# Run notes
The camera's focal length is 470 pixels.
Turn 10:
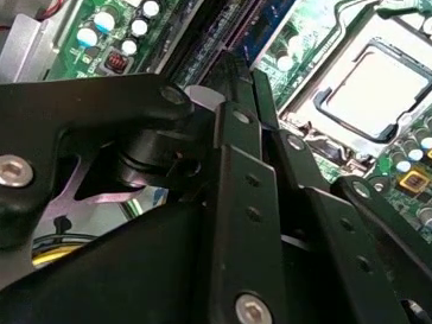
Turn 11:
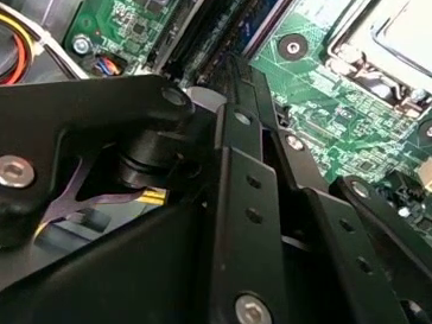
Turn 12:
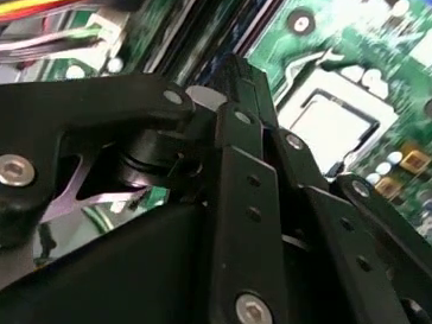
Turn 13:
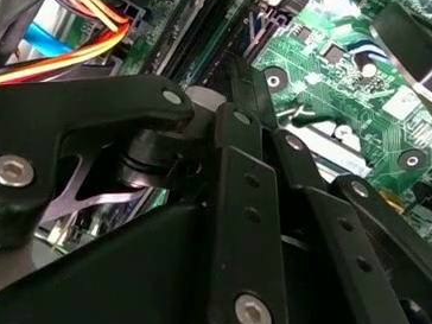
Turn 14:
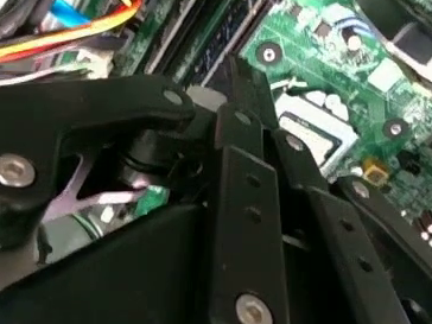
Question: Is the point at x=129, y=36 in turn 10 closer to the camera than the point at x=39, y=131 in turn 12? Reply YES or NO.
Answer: NO

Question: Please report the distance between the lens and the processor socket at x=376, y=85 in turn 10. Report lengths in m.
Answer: Roughly 0.19m

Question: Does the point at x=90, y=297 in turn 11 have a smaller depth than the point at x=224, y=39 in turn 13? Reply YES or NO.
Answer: YES

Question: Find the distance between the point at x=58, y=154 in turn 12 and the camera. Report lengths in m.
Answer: Roughly 0.08m

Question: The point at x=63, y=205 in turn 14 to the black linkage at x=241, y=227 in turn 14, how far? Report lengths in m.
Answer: Roughly 0.04m

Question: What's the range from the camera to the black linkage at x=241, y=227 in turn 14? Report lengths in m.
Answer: Roughly 0.08m

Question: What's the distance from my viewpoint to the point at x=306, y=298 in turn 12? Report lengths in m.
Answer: Roughly 0.09m

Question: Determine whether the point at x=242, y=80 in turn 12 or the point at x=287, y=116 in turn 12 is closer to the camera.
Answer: The point at x=242, y=80 in turn 12

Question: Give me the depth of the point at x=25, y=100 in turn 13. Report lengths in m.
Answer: Roughly 0.09m

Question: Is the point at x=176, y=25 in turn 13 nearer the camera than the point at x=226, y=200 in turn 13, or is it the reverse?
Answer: The point at x=226, y=200 in turn 13

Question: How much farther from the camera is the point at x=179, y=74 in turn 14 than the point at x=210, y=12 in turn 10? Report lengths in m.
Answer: 0.04m

